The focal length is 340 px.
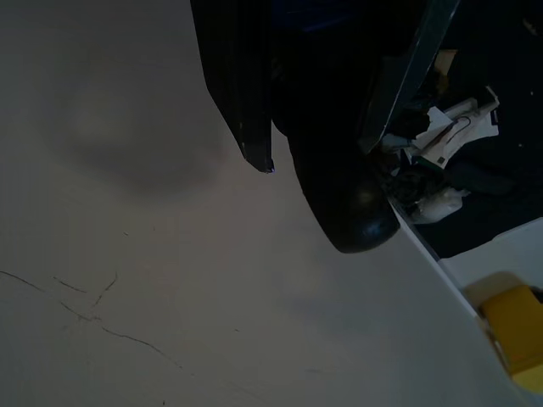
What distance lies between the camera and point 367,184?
2.83 inches

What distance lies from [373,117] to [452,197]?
0.81 m

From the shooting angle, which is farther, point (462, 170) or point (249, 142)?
point (462, 170)

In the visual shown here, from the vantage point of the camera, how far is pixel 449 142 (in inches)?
27.65

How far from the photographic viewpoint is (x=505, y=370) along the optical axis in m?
0.90

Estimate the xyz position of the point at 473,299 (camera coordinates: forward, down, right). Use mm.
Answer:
(1015, 277, 625)

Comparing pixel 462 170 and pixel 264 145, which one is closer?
pixel 264 145

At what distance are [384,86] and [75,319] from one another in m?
0.15

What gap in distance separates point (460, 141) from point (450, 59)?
16.7 cm

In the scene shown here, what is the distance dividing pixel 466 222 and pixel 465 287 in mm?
248

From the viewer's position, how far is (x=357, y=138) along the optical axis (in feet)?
0.26

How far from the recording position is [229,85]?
6.9 centimetres

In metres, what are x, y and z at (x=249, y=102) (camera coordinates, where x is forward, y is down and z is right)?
(0.070, -0.022, -0.004)

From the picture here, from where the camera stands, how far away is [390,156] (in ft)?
2.37

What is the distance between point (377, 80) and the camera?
0.228 feet

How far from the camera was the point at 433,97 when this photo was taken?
0.62 meters

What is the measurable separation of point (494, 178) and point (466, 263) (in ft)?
0.91

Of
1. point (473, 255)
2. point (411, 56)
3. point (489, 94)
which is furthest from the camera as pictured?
point (473, 255)

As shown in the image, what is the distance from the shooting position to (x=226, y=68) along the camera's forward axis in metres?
0.07

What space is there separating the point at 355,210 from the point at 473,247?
993mm

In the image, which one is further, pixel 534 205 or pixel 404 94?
pixel 534 205

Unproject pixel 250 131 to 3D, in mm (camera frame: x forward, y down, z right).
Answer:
(76, -18, -4)

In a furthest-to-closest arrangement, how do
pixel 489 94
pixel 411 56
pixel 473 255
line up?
pixel 473 255 → pixel 489 94 → pixel 411 56
